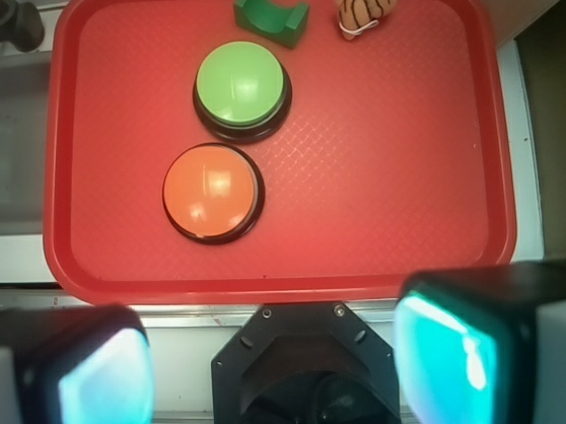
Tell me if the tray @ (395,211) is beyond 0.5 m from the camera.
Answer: No.
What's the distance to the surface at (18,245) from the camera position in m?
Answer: ~0.289 m.
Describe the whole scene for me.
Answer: A red tray holds two round, black-based buttons, one with a green top and one with an orange top. A green block with a curved cutout and a small striped toy sit at the tray's far edge. Dark gripper fingers with glowing cyan areas reach in from the bottom corners.
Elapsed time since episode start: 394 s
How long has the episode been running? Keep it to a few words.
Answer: 394 s
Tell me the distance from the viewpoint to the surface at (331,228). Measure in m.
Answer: ~0.293 m.
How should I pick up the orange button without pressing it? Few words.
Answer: Grip the black base from the sides.
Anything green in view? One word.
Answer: Yes
